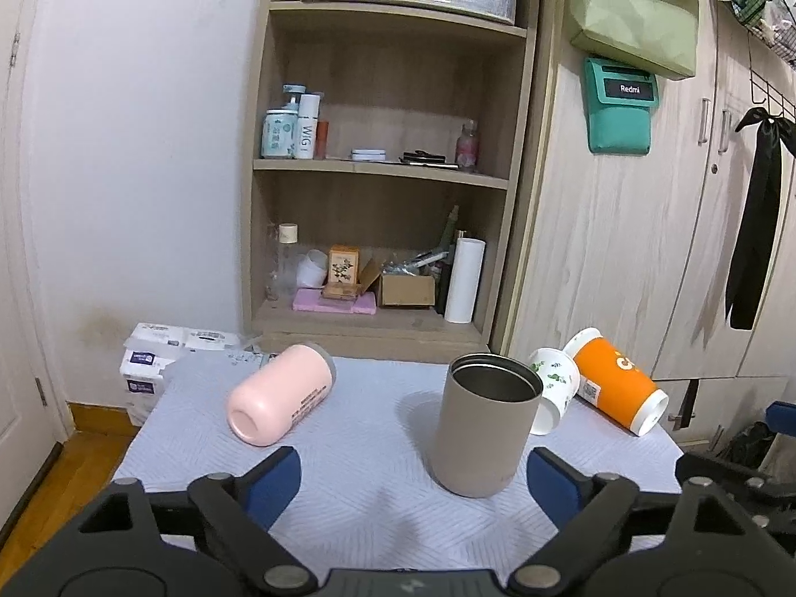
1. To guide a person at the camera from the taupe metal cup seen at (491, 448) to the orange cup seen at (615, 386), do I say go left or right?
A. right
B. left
A.
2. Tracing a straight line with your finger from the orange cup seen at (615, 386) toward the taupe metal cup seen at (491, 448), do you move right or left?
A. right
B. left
B.
